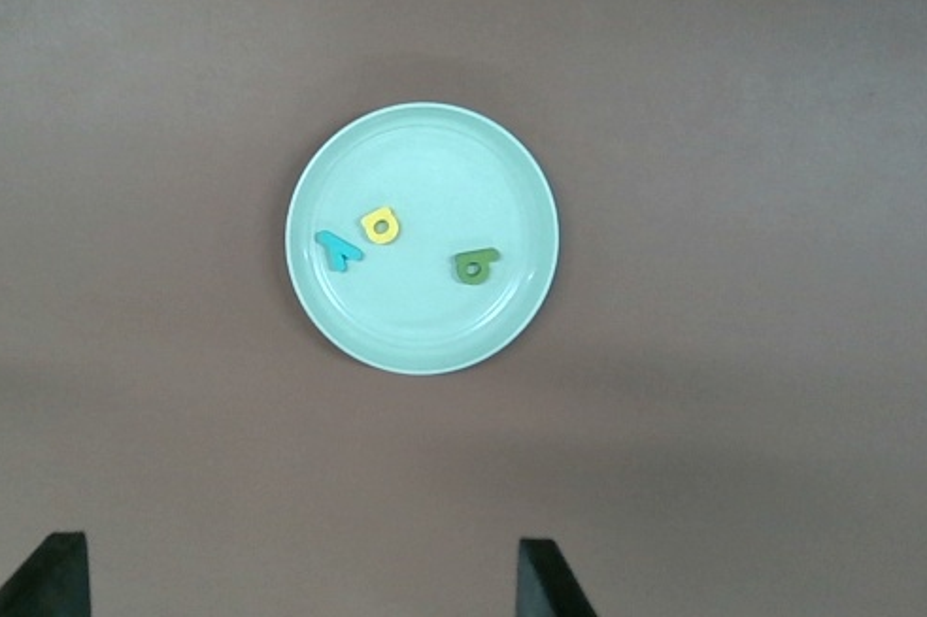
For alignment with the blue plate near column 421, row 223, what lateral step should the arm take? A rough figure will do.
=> 0.06 m right
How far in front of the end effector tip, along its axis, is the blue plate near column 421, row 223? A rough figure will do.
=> 0.40 m
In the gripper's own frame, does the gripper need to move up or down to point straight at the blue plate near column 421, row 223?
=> up
